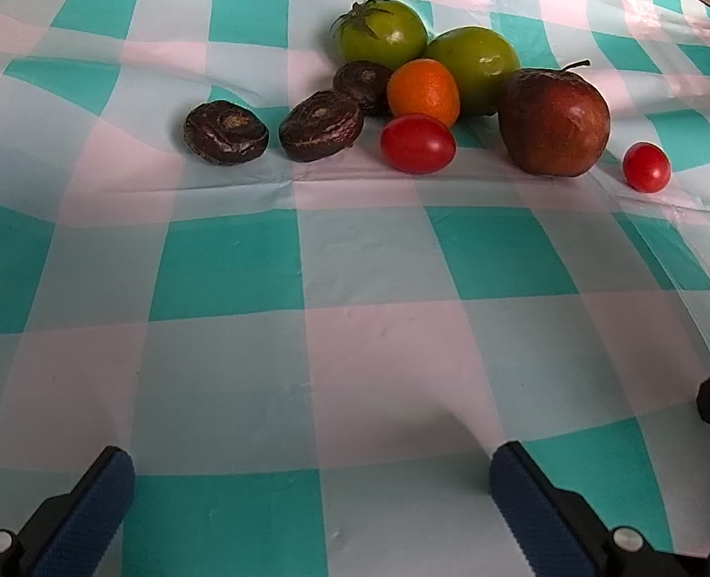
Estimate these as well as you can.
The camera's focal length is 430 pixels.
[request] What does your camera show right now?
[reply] Several small fruits and some dark, wrinkled pieces sit on a checked cloth, with my two gripper fingers at the bottom edge.
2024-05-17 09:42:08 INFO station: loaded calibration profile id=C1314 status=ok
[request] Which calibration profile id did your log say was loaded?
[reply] C1314
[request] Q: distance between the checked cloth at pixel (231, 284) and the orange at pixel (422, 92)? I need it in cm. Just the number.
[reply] 14.7
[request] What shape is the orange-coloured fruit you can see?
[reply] It is round, like a small ball.
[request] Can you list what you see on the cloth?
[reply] Dark wrinkled mushroom-like pieces, green, red and orange fruits
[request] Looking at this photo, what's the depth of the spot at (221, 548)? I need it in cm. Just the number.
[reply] 9.3
